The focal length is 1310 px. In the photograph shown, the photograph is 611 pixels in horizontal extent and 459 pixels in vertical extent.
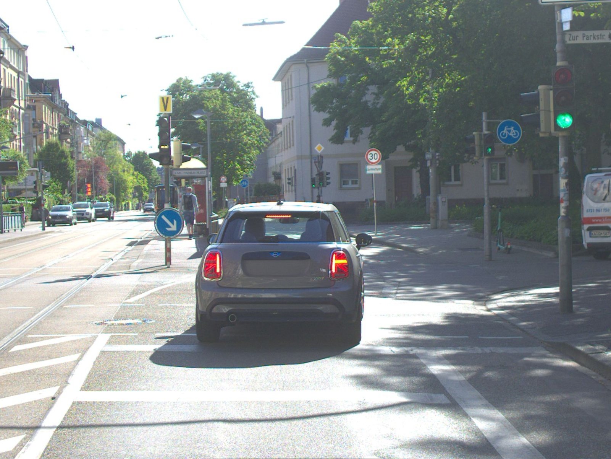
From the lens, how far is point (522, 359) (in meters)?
12.4

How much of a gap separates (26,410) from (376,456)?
2818 mm

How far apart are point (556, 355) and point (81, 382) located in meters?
4.82

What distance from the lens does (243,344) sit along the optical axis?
13.3 metres

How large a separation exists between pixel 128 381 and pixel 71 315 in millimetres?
6167

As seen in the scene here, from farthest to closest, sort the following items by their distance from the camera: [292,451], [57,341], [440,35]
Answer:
[440,35] > [57,341] > [292,451]

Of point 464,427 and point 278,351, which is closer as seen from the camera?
point 464,427

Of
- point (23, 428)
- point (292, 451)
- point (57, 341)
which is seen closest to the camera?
point (292, 451)

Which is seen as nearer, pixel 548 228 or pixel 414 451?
pixel 414 451

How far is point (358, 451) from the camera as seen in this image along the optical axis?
7.96 meters

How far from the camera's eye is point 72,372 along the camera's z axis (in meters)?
11.3

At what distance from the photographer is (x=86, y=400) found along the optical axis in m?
9.80

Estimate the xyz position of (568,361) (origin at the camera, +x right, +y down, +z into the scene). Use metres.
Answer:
(2.47, 1.23, 12.32)

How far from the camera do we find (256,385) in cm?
1066

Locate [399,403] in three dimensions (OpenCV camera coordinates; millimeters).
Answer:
(700, 1286, 9762)

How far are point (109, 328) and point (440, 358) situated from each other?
14.0 feet

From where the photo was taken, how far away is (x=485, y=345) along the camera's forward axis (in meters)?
13.6

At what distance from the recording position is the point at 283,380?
10.9 metres

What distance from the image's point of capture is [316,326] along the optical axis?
41.4 ft

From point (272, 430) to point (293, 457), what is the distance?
0.86 meters

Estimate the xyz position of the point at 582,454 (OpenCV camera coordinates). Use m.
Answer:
(1.67, 1.34, 7.90)

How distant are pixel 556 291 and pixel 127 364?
10139mm

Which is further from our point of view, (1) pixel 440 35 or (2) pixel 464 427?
(1) pixel 440 35
